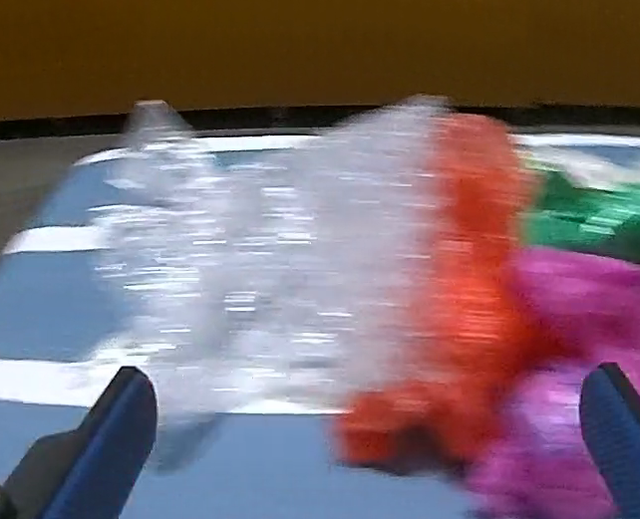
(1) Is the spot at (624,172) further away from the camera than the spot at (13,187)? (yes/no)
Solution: No
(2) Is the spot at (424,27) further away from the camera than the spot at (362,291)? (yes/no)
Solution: Yes
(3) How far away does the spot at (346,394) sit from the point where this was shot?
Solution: I'd say 9.8 inches.
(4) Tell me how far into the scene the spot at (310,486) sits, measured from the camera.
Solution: Estimated at 8.9 inches.
